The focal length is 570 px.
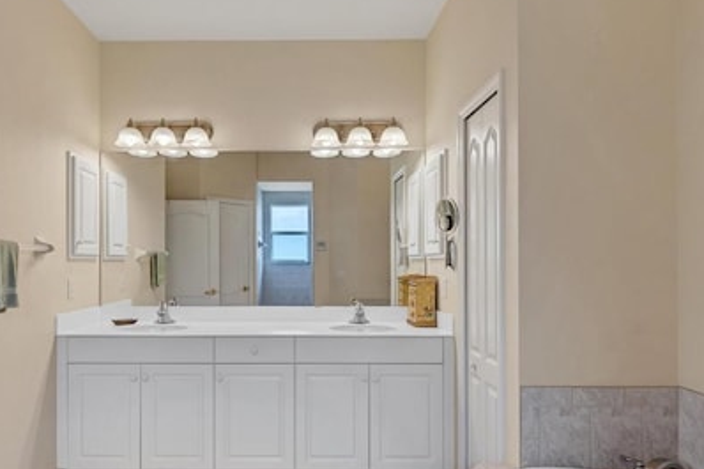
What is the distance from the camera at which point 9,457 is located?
2388mm

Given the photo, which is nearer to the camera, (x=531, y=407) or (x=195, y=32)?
(x=531, y=407)

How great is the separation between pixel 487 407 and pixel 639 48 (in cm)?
154

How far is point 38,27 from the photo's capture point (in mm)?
2760

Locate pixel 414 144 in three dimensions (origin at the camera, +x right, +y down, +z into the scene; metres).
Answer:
(0.39, -0.57, 3.71)

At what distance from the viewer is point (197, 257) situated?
3587 mm

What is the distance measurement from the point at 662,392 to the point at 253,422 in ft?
6.29

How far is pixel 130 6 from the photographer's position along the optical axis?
3.12 m

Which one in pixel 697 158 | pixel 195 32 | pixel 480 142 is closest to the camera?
pixel 697 158

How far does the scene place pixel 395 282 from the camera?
3.68 metres

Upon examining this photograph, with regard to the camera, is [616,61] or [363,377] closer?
[616,61]

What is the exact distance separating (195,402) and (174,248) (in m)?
1.06

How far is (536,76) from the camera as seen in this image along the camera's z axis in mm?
2158

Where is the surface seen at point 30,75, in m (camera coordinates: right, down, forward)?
(-1.56, -0.77, 2.67)

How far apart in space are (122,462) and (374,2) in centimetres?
287

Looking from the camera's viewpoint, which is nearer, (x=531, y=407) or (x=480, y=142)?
(x=531, y=407)

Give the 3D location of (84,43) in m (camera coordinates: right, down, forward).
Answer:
(-1.61, -1.14, 3.32)

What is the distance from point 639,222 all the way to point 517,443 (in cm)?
92

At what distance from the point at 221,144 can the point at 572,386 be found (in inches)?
98.9

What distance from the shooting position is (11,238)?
2.44 metres

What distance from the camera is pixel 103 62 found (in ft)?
11.7

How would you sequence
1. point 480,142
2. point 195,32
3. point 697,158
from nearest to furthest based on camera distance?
point 697,158
point 480,142
point 195,32

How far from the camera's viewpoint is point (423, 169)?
3627 millimetres
